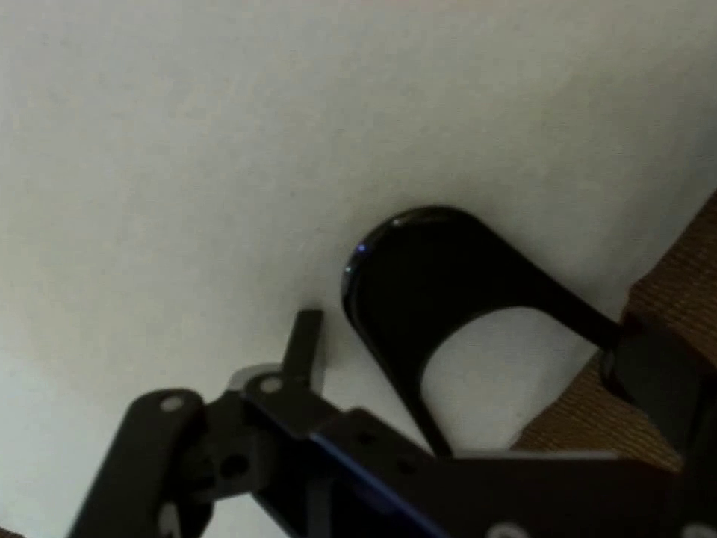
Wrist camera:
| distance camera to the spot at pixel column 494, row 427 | 176 millimetres |
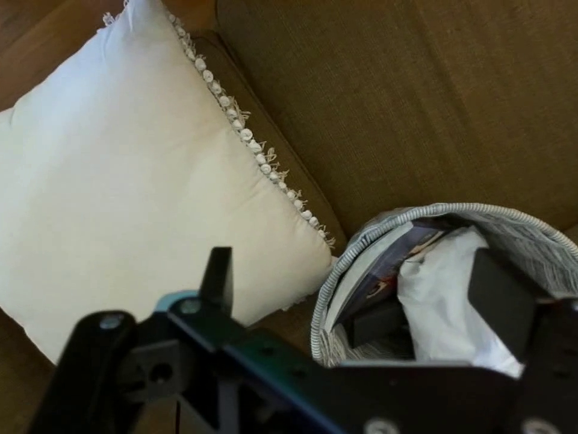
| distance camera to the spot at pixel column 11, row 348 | 698 millimetres |
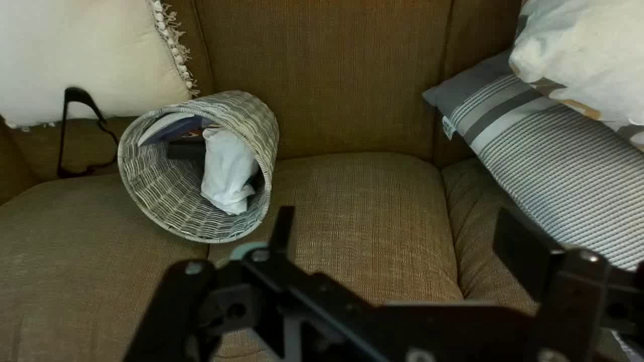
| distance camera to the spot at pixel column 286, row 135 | 914 millimetres |
